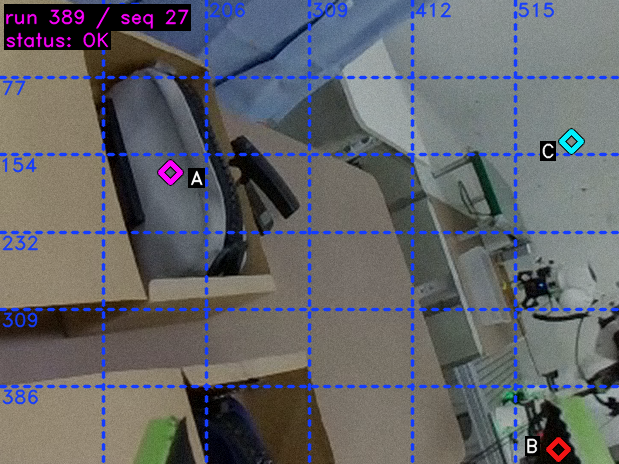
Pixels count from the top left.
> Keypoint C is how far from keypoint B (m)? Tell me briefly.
It's about 3.58m.
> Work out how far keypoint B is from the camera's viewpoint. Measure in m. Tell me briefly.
I'd say 0.12m.
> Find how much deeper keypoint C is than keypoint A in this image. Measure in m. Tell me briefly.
Roughly 2.84m.
